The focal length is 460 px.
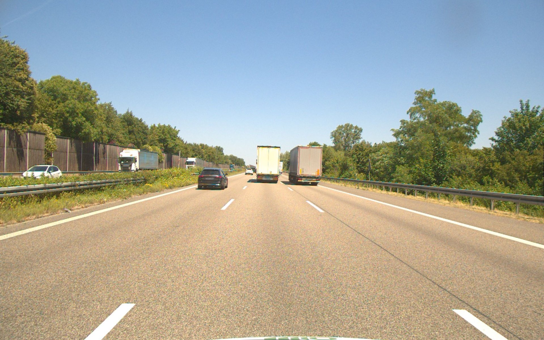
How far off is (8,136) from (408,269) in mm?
54024

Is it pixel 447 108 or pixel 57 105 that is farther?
pixel 57 105

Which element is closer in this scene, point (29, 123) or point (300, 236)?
point (300, 236)

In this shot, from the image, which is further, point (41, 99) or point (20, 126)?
point (41, 99)

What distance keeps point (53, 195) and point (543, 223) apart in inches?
693

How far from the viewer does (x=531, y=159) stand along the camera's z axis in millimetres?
25062

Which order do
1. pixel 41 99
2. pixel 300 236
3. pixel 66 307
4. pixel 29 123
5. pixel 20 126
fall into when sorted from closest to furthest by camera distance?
pixel 66 307 < pixel 300 236 < pixel 20 126 < pixel 29 123 < pixel 41 99

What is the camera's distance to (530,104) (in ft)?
95.2

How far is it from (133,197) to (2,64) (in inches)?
1568

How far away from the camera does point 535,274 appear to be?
7004mm

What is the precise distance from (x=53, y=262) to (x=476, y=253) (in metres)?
7.53

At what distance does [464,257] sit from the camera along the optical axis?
8309mm

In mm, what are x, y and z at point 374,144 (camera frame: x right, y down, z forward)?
(13782, -3005, 64376)

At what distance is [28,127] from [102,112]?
20.0 meters

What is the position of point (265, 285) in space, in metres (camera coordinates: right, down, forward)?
(-0.15, 1.49, 6.07)

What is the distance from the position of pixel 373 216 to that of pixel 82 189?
12480mm

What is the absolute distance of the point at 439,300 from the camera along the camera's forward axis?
5484 millimetres

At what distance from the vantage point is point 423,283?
6.27 metres

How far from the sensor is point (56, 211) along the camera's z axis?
14.6 metres

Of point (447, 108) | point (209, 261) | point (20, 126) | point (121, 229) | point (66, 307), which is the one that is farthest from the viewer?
point (20, 126)

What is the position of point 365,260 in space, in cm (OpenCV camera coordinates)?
(153, 152, 785)

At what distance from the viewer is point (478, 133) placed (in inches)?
1793

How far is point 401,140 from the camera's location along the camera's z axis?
144 feet
